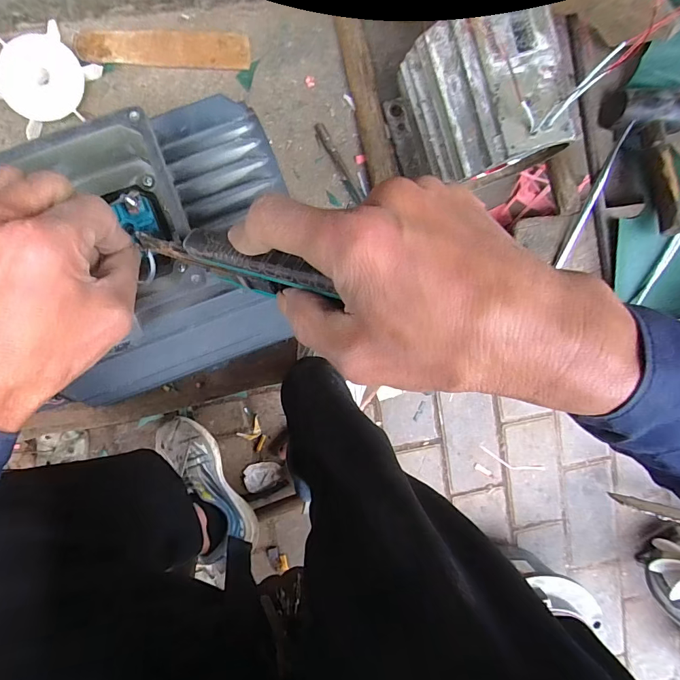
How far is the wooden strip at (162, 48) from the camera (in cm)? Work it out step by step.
Opposite edges: (73, 44), (250, 52)
Physical size ~ 23.2 cm
Apparent size = sqrt((250 - 73)**2 + (52 - 44)**2) = 177 px
Focal length ~ 390 px
Depth = focal length * physical size / apparent size = 390 * 23.2 / 177 = 51.1 cm
